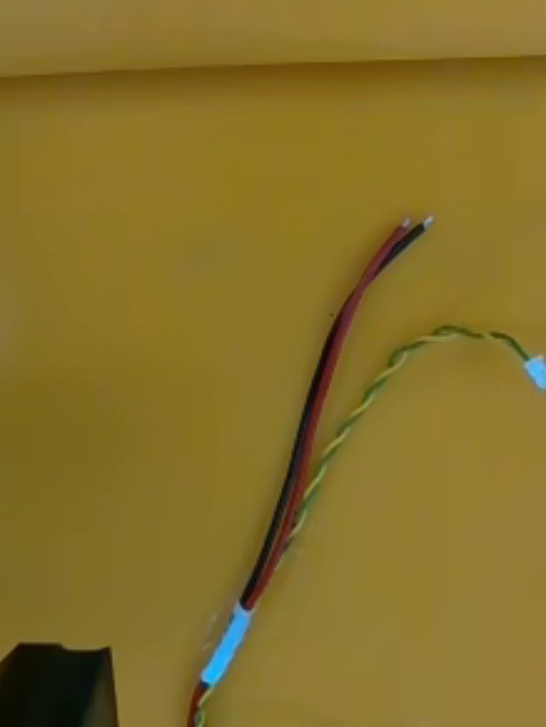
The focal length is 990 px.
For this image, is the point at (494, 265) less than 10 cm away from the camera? no
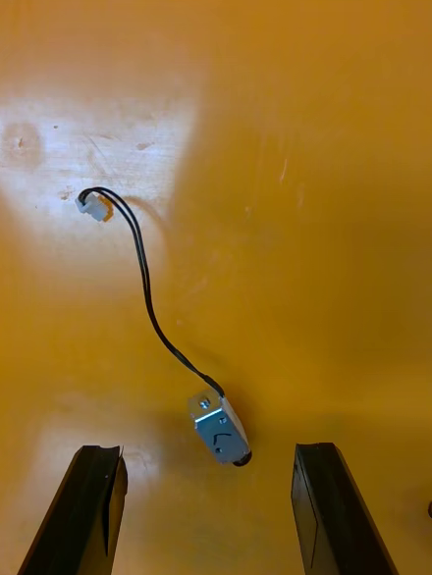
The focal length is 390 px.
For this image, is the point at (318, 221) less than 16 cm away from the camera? yes
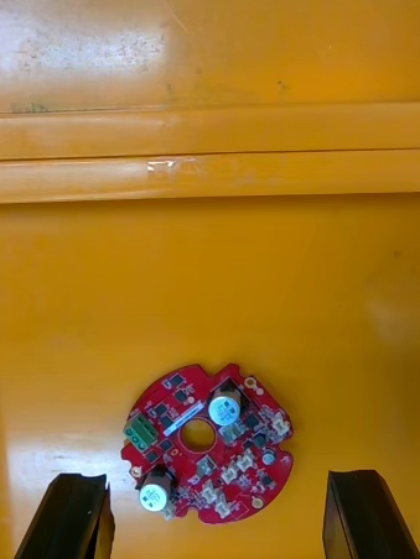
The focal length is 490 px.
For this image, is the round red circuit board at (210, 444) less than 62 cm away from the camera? yes
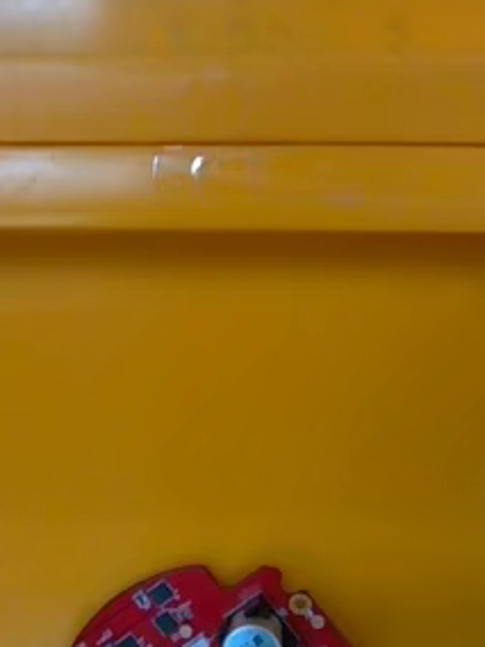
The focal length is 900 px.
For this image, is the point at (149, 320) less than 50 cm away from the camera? yes
